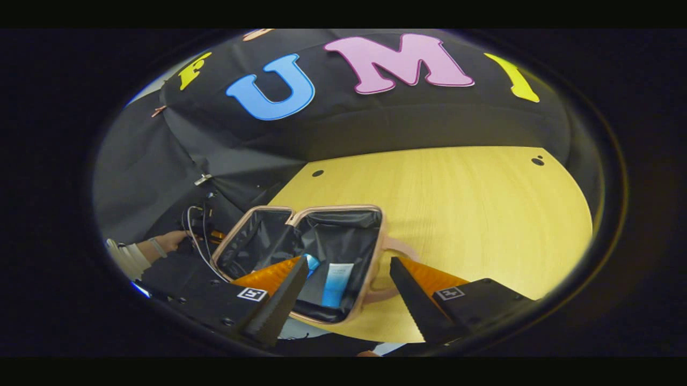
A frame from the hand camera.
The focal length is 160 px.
est. distance the surface at (x=376, y=153) to the yellow wooden table located at (x=456, y=214):
43.7 cm.
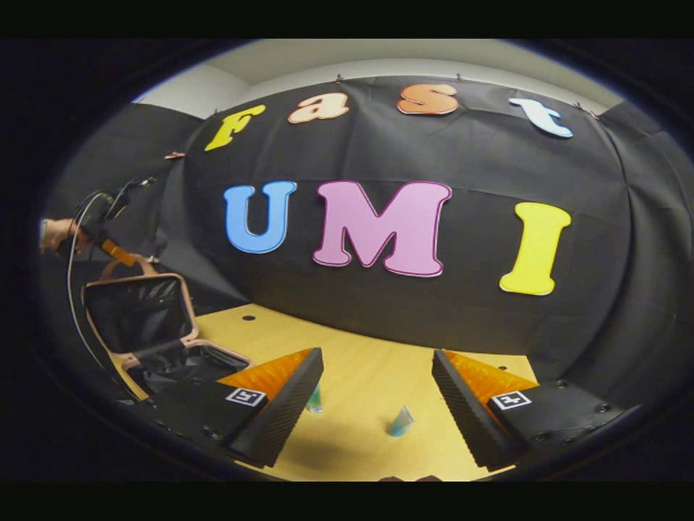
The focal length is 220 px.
est. distance the surface at (x=227, y=386) to the surface at (x=521, y=155):
76.3 cm.
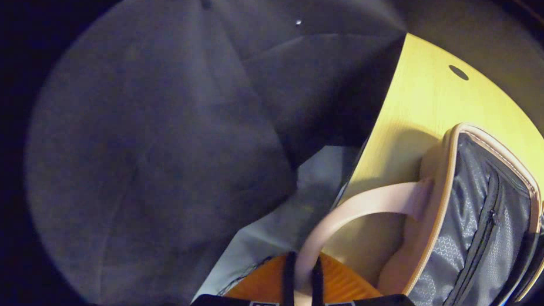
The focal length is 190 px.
est. distance the pink suitcase handle located at (x=363, y=208) to the surface at (x=335, y=288):
6.4 cm.
